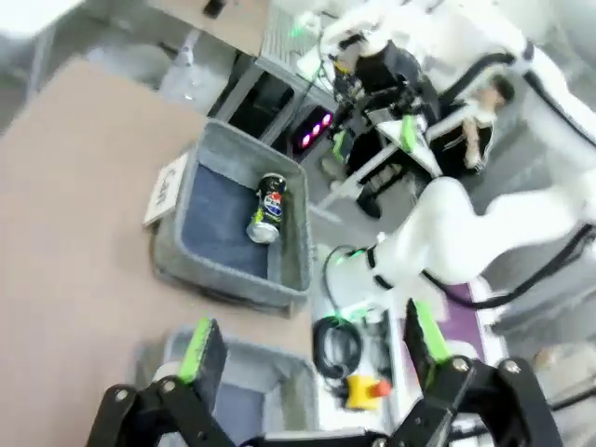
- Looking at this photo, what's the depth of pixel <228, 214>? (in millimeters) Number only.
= 573
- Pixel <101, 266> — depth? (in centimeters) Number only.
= 38.7
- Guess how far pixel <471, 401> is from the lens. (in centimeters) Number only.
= 9.4
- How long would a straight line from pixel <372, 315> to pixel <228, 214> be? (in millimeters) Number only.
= 467
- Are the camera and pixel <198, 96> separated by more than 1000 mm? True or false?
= True.
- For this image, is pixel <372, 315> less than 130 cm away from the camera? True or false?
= True.
